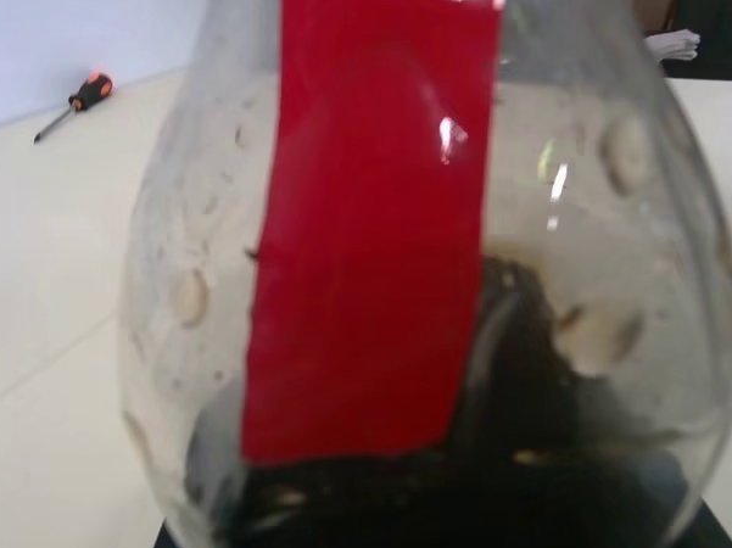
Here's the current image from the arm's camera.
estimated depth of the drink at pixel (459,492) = 64 mm
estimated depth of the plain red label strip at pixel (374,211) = 118 mm
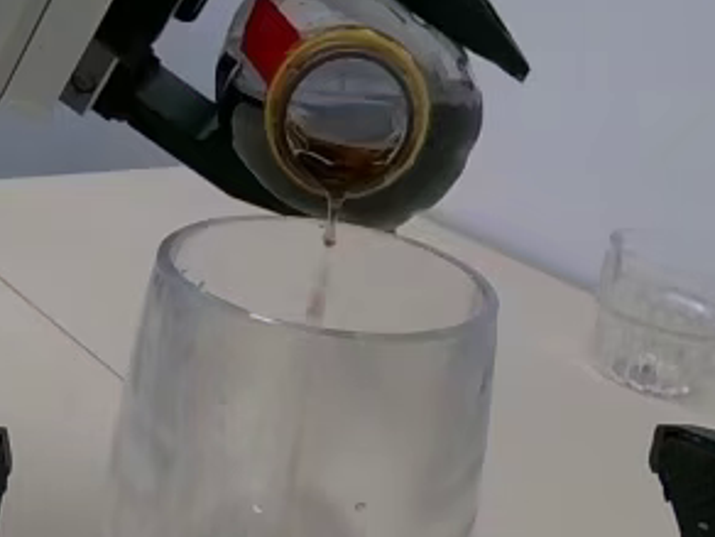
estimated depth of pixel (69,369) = 486 mm
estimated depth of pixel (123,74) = 209 mm
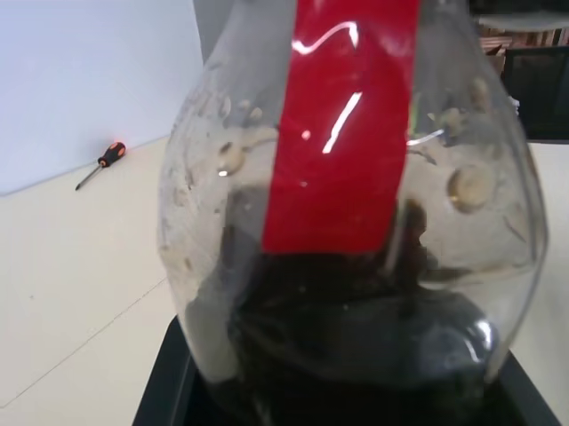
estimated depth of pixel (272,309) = 82 mm
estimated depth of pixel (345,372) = 81 mm
